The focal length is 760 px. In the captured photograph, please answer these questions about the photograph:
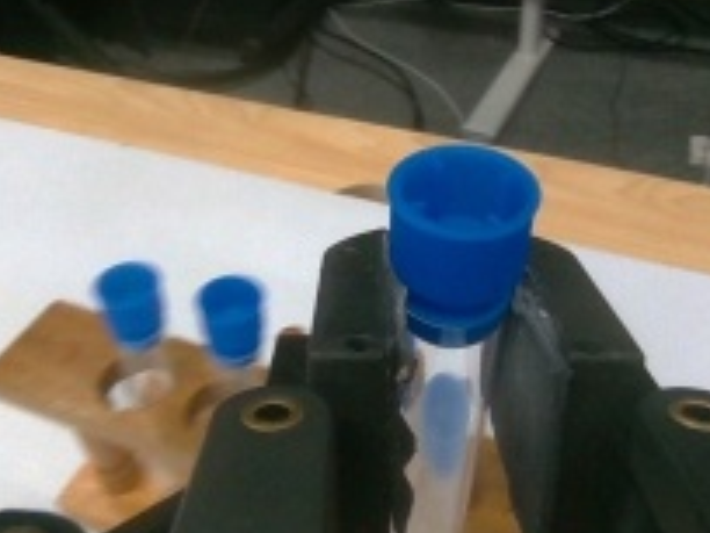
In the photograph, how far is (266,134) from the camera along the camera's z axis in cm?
49.9

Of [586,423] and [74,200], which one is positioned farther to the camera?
[74,200]

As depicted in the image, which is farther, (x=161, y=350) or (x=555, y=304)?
(x=161, y=350)

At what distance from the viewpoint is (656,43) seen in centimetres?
177.2

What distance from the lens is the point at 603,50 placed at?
5.806 feet

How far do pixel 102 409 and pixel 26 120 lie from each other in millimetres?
386

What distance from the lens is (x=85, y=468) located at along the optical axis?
0.28m

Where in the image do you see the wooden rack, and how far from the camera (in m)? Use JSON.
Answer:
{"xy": [85, 384], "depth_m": 0.216}

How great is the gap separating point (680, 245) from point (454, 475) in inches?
13.32

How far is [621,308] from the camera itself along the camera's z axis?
0.34 metres

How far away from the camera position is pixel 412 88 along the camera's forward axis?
67.48 inches

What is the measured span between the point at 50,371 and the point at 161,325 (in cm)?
4.9

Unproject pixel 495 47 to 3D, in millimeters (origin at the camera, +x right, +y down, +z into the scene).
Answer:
(344, -534, 1827)

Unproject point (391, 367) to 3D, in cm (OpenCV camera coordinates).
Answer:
(0.4, 1.0, 7.4)

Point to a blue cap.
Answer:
(461,228)

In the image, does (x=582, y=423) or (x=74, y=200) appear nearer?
(x=582, y=423)

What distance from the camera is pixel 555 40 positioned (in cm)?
180.4

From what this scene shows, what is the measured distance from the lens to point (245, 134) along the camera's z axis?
19.73 inches

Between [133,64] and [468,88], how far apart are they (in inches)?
29.25
